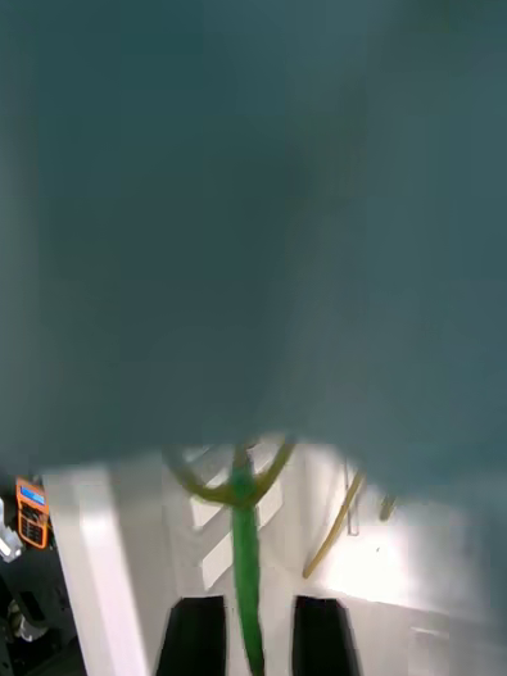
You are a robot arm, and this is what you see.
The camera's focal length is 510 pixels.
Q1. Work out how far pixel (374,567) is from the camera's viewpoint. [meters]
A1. 0.223 m.

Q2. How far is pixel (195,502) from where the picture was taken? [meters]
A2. 0.176 m.

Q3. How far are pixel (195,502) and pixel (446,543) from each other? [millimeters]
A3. 108 mm.

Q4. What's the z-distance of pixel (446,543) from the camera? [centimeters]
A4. 20.4 cm.

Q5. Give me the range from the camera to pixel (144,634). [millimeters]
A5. 147 mm.

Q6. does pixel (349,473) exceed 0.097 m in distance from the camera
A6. Yes.

